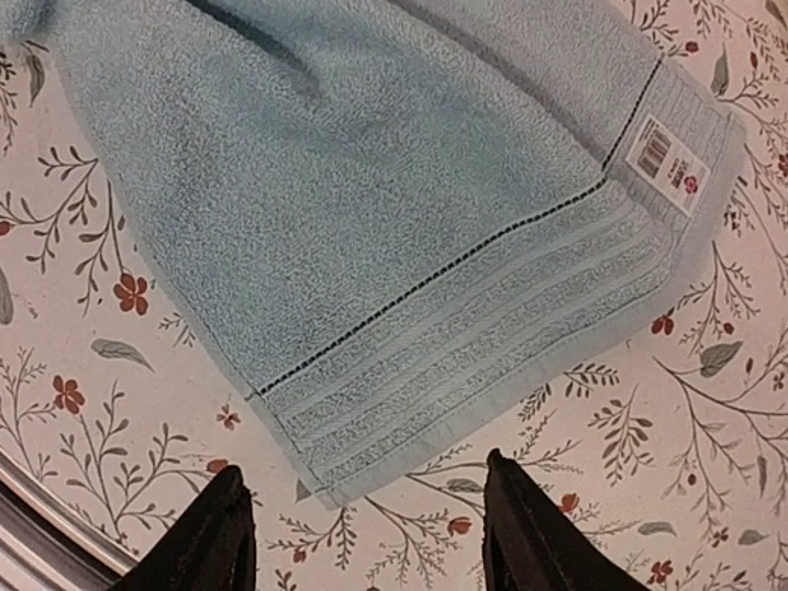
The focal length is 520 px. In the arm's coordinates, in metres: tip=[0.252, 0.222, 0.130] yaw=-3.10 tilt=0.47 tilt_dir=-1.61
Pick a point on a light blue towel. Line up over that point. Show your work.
Light blue towel: at (384, 144)
Going straight down, the gripper lands at: (355, 355)
Error right in the image ≈ 0.014 m
Error up in the image ≈ 0.090 m
Image right, in the arm's axes = (cos(yaw), sin(yaw)) = (cos(-3.10), sin(-3.10)) = (-0.999, -0.042)
Image up, in the arm's axes = (-sin(yaw), cos(yaw)) = (0.042, -0.999)
Move = error right × image right + error up × image up = 0.014 × (-0.999, -0.042) + 0.090 × (0.042, -0.999) = (-0.010, -0.090) m
Goal = tip + move = (0.252, 0.222) + (-0.010, -0.090) = (0.242, 0.132) m
Length of the move = √((-0.010)² + (-0.090)²) = 0.091 m
Lined up to begin with (within 0.02 m)? 0.091 ≥ 0.02, so no
